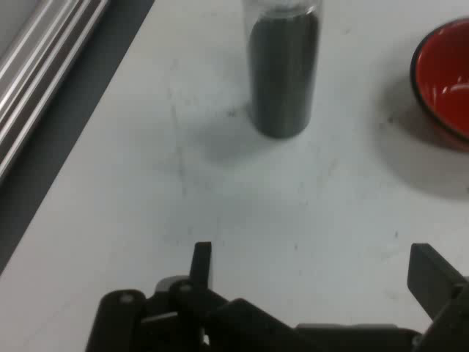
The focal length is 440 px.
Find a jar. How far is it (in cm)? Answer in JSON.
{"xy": [283, 69], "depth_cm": 37.5}
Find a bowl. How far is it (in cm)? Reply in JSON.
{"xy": [442, 80], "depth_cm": 46.3}
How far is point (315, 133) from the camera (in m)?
0.460
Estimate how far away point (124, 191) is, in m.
0.449
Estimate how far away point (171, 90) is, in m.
0.499
